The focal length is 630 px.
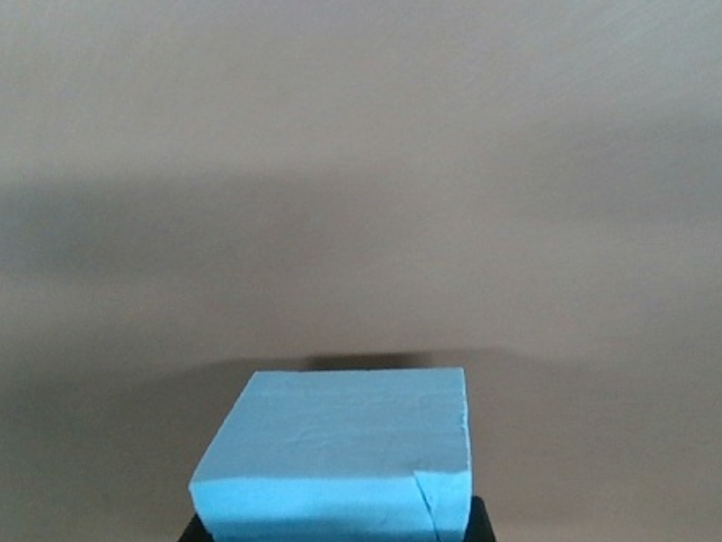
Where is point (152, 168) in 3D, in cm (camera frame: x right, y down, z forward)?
(-6.3, -3.1, 19.5)

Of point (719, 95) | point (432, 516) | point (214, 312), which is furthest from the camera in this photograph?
point (214, 312)

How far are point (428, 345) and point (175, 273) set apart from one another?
0.275 ft

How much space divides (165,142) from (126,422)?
9.6 cm

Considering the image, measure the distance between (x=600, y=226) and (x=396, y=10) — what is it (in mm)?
87

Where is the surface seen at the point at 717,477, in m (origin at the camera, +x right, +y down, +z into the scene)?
(0.121, 0.070, 0.206)

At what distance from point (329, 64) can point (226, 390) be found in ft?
0.357

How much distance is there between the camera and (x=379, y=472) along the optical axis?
0.429 ft

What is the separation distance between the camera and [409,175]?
0.190m

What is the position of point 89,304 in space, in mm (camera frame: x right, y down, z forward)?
(-88, 11, 207)

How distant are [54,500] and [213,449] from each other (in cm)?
12.1

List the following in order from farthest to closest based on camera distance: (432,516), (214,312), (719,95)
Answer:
(214,312)
(719,95)
(432,516)

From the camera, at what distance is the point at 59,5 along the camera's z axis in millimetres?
185

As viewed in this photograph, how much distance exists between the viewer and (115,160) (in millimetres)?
195

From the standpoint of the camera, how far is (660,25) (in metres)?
0.175

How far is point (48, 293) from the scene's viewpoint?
0.680 feet

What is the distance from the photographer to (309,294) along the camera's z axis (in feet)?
0.663

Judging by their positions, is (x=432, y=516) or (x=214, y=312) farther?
(x=214, y=312)

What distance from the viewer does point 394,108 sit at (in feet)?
0.609

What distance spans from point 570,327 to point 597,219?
0.035m

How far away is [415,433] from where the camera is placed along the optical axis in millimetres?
145

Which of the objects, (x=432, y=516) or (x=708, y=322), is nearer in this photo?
(x=432, y=516)

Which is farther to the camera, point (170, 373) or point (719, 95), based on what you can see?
point (170, 373)
